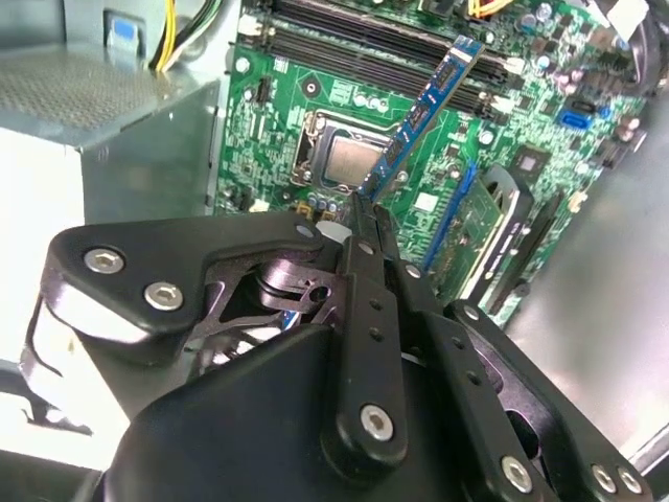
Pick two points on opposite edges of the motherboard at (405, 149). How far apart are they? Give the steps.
Physical size ≈ 24.8 cm
Opposite edges: (225, 128), (603, 172)
Apparent size = √((603 - 225)² + (172 - 128)²) = 381 px
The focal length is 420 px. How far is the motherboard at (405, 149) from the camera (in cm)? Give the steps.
Depth = focal length × physical size / apparent size = 420 × 24.8 / 381 = 27.3 cm
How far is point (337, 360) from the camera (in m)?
0.078
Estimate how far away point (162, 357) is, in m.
0.072
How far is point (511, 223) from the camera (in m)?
0.214
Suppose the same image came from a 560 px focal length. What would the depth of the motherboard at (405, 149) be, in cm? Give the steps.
Depth = focal length × physical size / apparent size = 560 × 24.8 / 381 = 36.5 cm
